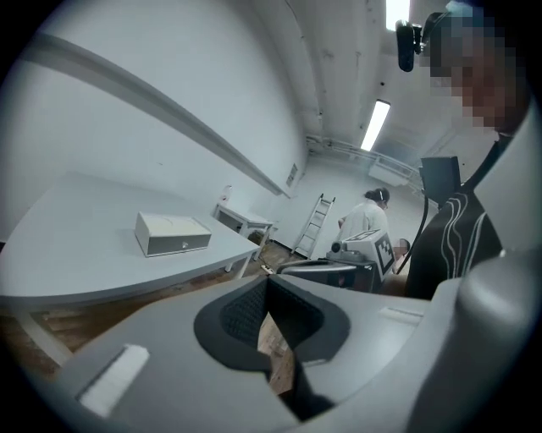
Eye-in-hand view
Measured in 3D, the distance from the point at 318,124 to the point at 359,167 is 1.69 m.
The camera sees the point at 318,124 at a depth of 2.27 m.
Straight-line distance, the point at 291,228 to the point at 214,113: 3.10 m.
The Euclidean distance from the point at 313,186 to the point at 314,180 measures 0.18 m.
